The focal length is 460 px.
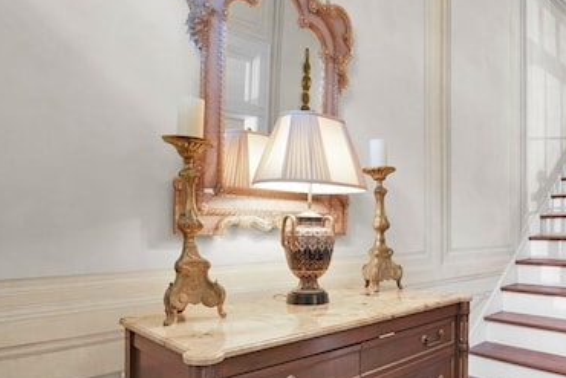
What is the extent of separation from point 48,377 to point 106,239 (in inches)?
17.2

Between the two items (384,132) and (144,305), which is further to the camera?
(384,132)

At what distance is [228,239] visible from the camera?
5.86ft

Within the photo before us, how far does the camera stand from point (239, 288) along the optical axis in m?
1.78

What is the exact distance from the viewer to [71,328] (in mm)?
1434

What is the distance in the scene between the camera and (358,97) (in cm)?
234

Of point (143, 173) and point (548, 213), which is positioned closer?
point (143, 173)

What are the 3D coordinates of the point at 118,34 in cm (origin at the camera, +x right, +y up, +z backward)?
(-52, 49, -160)

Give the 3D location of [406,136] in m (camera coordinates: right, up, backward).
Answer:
(0.71, 0.29, -2.58)

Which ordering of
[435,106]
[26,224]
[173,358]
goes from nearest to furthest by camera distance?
[173,358] → [26,224] → [435,106]

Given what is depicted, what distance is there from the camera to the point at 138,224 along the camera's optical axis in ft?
5.19

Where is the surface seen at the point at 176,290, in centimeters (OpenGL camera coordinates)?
(-30, -30, -135)

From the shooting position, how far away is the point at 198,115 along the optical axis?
1.39 metres

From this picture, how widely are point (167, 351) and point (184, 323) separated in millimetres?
155

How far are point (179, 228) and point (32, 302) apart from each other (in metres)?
0.46

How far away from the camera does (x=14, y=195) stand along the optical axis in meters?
1.38

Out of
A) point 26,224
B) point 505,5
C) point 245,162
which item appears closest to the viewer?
point 26,224

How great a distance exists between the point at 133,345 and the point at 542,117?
3923mm

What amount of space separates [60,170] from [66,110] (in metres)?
0.18

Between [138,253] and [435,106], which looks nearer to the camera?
[138,253]

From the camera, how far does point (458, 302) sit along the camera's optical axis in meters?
1.72

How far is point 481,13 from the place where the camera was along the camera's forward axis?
3.23m

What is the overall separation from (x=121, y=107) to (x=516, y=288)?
293 centimetres
